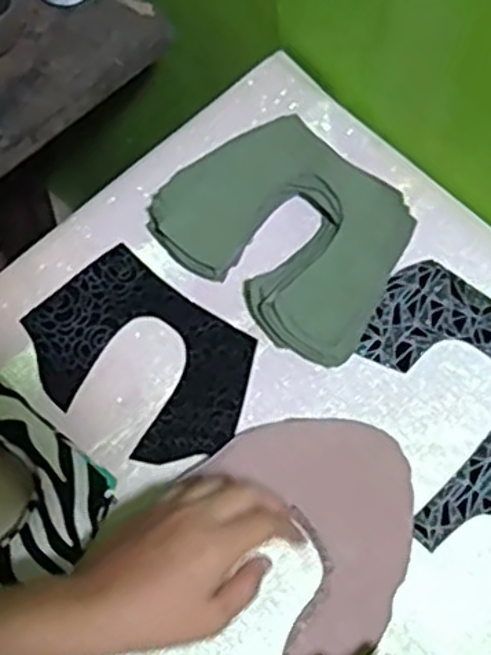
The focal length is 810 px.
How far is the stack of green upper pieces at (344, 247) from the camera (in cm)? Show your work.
Edges: (156, 193), (360, 343)
Real span: about 18.3 cm
Span in the image = sqrt((360 - 156)^2 + (343 - 193)^2) = 253 px
Distance = focal length * real span / span in the image = 810 * 18.3 / 253 = 58.6 cm
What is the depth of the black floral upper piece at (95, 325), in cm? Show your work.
Edges: (48, 296), (236, 430)
Real span: about 16.1 cm
Span in the image = sqrt((236 - 48)^2 + (430 - 296)^2) = 231 px
Distance = focal length * real span / span in the image = 810 * 16.1 / 231 = 56.5 cm
